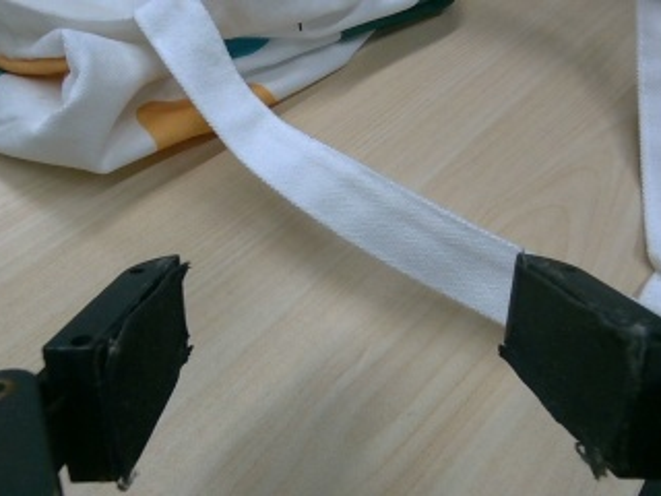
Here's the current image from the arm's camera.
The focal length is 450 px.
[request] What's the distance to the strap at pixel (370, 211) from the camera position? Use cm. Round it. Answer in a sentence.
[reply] The strap at pixel (370, 211) lies at roughly 15 centimeters from the camera.
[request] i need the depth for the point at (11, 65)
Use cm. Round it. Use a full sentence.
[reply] The camera's distance to the point at (11, 65) comes out to 18 centimeters.
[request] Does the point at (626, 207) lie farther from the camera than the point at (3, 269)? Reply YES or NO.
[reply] YES
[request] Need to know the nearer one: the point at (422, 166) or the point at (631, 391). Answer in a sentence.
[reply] Of the point at (422, 166) and the point at (631, 391), the one in front from the camera's view is the point at (631, 391).
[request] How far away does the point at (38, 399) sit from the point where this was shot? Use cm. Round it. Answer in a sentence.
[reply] From the look of it, the point at (38, 399) is 6 centimeters from the camera.
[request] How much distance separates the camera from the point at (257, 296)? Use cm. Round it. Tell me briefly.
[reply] The depth at the point at (257, 296) is 15 centimeters.
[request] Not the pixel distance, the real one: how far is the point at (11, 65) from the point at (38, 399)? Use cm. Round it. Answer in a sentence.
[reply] The 3D distance between the point at (11, 65) and the point at (38, 399) comes to 19 centimeters.
